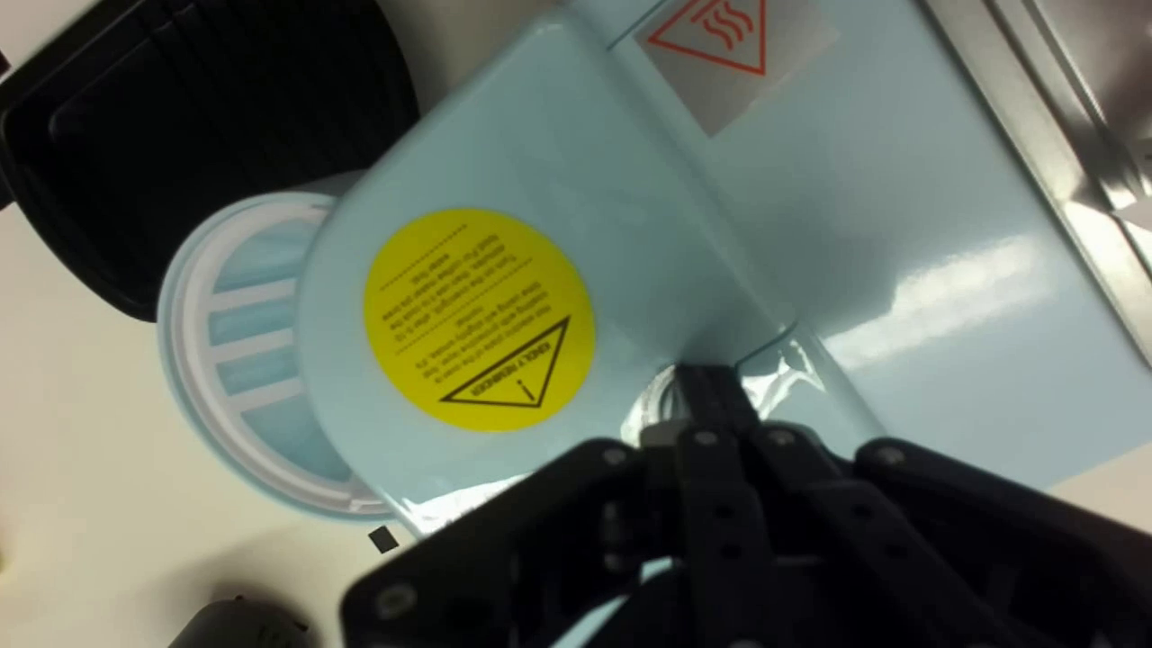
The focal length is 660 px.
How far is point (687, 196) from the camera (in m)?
0.158
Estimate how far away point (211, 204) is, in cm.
40.5
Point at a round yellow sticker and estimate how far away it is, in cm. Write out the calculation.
Location: (482, 319)
Endpoints: (364, 320), (593, 320)
Size in the image = 593 - 364 = 229 px
Actual size ≈ 6.4 cm
Distance = focal length * actual size / size in the image = 660 * 6.4 / 229 = 18.4 cm
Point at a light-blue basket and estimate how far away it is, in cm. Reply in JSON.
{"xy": [262, 346], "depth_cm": 23.5}
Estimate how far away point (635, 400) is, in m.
0.179
